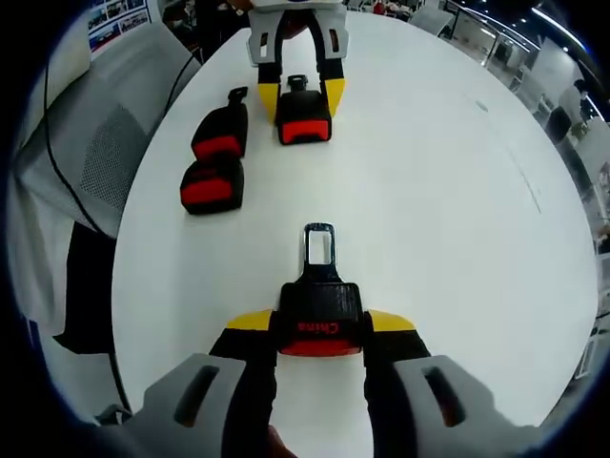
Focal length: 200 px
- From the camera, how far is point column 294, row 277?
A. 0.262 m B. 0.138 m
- B
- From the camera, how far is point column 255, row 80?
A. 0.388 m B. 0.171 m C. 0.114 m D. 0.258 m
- D
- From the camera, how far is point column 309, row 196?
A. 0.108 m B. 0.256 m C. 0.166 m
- C
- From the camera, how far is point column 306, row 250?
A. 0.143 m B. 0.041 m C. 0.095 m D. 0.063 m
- A
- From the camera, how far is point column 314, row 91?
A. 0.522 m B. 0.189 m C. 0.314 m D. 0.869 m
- B
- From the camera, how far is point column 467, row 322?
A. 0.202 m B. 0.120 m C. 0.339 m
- B
